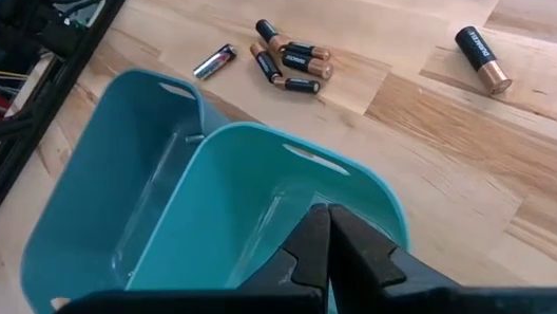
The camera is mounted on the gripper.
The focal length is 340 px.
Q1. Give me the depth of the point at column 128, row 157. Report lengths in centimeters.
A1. It's about 33.6 centimeters away.

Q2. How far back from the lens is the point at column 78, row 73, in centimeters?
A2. It's roughly 54.7 centimeters from the lens.

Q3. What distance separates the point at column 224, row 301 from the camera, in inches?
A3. About 1.4 inches.

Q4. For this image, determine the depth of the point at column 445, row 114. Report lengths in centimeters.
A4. Its depth is about 22.4 centimeters.

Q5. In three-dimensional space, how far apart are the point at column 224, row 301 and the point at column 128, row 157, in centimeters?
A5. That's roughly 33.2 centimeters.

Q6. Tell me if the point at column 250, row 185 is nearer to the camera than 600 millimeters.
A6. Yes.

